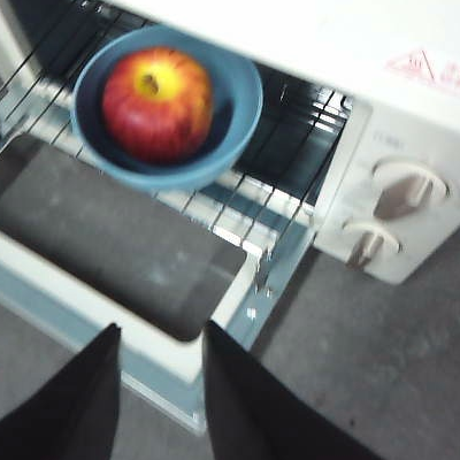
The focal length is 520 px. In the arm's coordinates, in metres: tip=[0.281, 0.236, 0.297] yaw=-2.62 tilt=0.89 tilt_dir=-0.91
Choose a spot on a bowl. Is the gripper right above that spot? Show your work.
Bowl: pixel (243, 113)
Where the gripper would land: (221, 446)
Error right in the image ≈ 0.029 m
Error up in the image ≈ 0.177 m
Image right, in the arm's axes = (cos(yaw), sin(yaw)) = (cos(-2.62), sin(-2.62)) = (-0.867, -0.498)
Image up, in the arm's axes = (-sin(yaw), cos(yaw)) = (0.498, -0.867)
Move = error right · image right + error up · image up = 0.029 · (-0.867, -0.498) + 0.177 · (0.498, -0.867) = (0.063, -0.168) m
Target = tip + move = (0.281, 0.236) + (0.063, -0.168) = (0.344, 0.068) m
Length of the move = √(0.063² + (-0.168)²) = 0.179 m
Lined up (within 0.02 m)? 0.179 ≥ 0.02, so no
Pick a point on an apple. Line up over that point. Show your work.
Apple: pixel (156, 101)
Where the gripper would land: (221, 446)
Error right in the image ≈ -0.021 m
Error up in the image ≈ 0.172 m
Image right, in the arm's axes = (cos(yaw), sin(yaw)) = (cos(-2.62), sin(-2.62)) = (-0.867, -0.498)
Image up, in the arm's axes = (-sin(yaw), cos(yaw)) = (0.498, -0.867)
Move = error right · image right + error up · image up = -0.021 · (-0.867, -0.498) + 0.172 · (0.498, -0.867) = (0.104, -0.139) m
Target = tip + move = (0.281, 0.236) + (0.104, -0.139) = (0.385, 0.097) m
Length of the move = √(0.104² + (-0.139)²) = 0.174 m
Lined up to begin with (within 0.02 m)? 0.174 ≥ 0.02, so no
